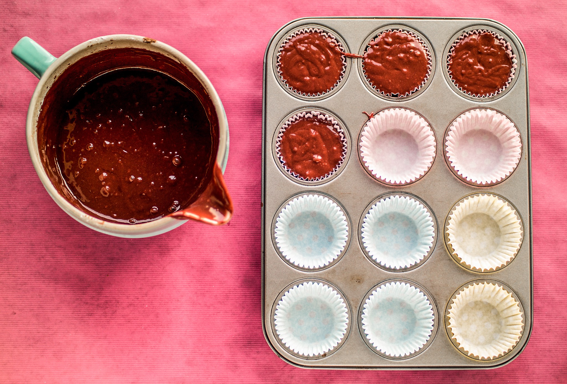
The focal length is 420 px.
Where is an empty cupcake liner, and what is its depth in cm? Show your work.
Pixel: (397, 319)
Edges: (391, 282), (404, 355)
Span in the image = sqrt((404 - 391)^2 + (355 - 282)^2) = 74 px
True span ≈ 7.4 cm
Distance = focal length * true span / span in the image = 420 * 7.4 / 74 = 42.0 cm
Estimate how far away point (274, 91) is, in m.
0.411
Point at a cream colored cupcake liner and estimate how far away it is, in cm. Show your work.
Pixel: (484, 320)
Edges: (460, 289), (508, 352)
Span in the image = sqrt((508 - 460)^2 + (352 - 289)^2) = 79 px
True span ≈ 7.8 cm
Distance = focal length * true span / span in the image = 420 * 7.8 / 79 = 41.5 cm
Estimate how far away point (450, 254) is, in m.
0.412
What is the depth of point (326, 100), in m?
0.414
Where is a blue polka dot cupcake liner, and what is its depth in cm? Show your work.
Pixel: (311, 231)
Edges: (297, 267), (325, 196)
Span in the image = sqrt((325 - 297)^2 + (267 - 196)^2) = 76 px
True span ≈ 7.6 cm
Distance = focal length * true span / span in the image = 420 * 7.6 / 76 = 42.0 cm
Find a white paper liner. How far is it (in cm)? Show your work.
Pixel: (311, 319)
Edges: (289, 348), (333, 290)
Span in the image = sqrt((333 - 289)^2 + (348 - 290)^2) = 73 px
True span ≈ 7.2 cm
Distance = focal length * true span / span in the image = 420 * 7.2 / 73 = 41.4 cm
